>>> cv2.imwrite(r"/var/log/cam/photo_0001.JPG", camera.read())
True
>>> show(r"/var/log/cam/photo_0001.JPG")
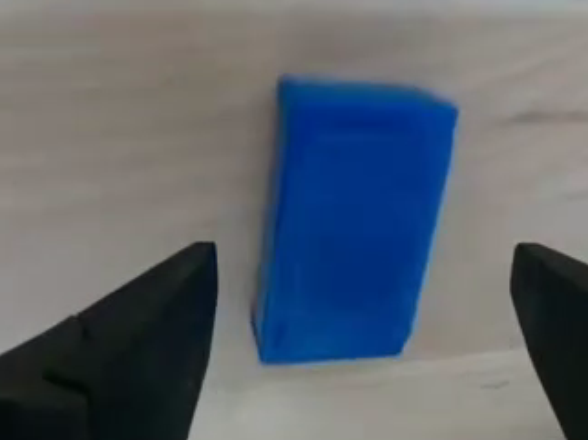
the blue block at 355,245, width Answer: About 1.4 in.
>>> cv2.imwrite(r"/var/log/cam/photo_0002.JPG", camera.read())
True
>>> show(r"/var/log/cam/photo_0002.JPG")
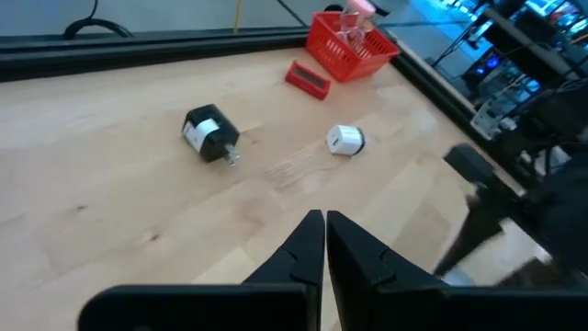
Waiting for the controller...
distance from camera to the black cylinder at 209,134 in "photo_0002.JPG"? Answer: I'd estimate 9.6 in.
